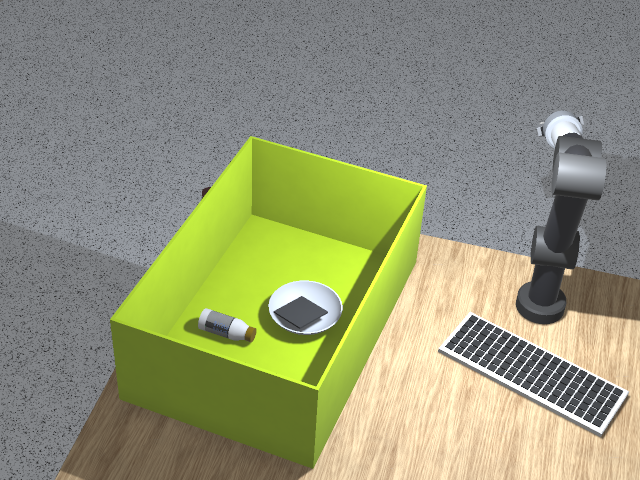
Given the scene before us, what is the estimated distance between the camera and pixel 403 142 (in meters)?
4.15

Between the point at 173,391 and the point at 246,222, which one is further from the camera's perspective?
the point at 246,222

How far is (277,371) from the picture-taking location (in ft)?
7.13

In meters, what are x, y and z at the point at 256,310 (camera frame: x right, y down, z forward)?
(-0.132, 0.147, 2.296)

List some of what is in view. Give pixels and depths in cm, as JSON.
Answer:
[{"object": "bowl", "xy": [315, 296], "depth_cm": 231.7}, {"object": "keyboard", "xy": [535, 373], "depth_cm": 218.2}]

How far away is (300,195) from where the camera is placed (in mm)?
2426

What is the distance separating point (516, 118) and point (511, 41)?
56.4cm

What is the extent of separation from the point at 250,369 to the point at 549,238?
2.196ft

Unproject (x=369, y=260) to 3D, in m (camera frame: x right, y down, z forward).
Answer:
(0.109, 0.045, 2.424)

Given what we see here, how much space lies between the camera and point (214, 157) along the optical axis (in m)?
4.03

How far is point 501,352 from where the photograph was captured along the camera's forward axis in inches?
87.53

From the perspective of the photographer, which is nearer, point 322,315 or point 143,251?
point 322,315

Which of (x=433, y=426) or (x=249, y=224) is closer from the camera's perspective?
(x=433, y=426)

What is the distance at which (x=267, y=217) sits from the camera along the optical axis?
2.51 metres

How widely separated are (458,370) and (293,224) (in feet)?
1.75

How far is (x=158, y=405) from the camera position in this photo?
207.1cm

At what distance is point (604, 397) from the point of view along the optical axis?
214.3 centimetres

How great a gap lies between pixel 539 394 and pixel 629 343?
26.6cm
